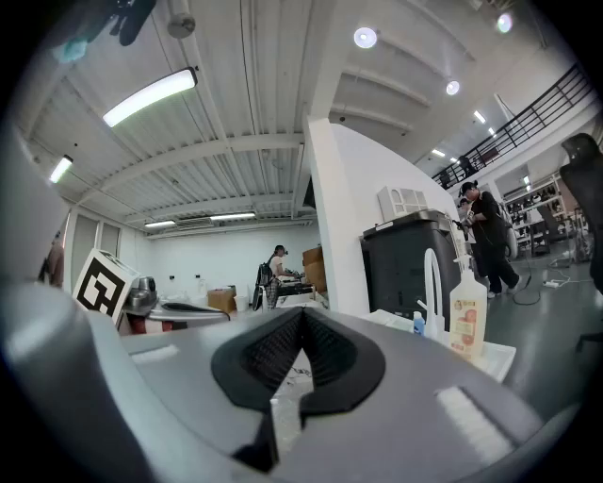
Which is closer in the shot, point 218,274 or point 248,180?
point 248,180

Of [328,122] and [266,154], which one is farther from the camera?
[266,154]

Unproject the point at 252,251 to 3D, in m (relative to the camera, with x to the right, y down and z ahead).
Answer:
(-1.612, 0.415, 4.213)

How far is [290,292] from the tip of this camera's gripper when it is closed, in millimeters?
1999

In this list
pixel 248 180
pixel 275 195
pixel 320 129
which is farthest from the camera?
pixel 275 195

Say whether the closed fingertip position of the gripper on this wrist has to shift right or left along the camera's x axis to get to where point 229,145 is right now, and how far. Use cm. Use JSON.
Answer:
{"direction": "left", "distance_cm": 98.4}

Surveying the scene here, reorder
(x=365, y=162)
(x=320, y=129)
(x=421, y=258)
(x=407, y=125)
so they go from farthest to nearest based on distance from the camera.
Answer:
1. (x=407, y=125)
2. (x=365, y=162)
3. (x=320, y=129)
4. (x=421, y=258)

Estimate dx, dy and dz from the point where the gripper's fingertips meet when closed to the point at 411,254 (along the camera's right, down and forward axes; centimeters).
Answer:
(61.7, 4.0, 59.2)

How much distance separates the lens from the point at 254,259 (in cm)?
417.3

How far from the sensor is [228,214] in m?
3.223

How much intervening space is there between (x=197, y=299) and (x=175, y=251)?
6.258 ft

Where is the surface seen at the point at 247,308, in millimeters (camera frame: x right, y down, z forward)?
(-1659, 2066, 3720)

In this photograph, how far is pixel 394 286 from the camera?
789 millimetres

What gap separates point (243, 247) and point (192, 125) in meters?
3.479

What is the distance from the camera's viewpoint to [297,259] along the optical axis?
4.280 m

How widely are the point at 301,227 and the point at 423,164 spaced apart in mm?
5657

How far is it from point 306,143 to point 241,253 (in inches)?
146.13

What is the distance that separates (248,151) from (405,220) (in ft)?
7.391

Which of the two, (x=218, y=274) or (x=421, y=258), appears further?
(x=218, y=274)

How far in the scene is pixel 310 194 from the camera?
3086 millimetres

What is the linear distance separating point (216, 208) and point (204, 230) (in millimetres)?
1293

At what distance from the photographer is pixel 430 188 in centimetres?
248.8

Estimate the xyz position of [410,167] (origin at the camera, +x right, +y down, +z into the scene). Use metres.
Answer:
(2.363, -1.573, 2.548)

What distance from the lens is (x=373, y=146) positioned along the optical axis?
2.504 metres

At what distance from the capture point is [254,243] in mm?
4264

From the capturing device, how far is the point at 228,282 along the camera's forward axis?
3.972 m

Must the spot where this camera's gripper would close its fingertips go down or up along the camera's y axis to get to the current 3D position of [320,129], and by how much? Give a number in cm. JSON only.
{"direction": "up", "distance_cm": 115.3}
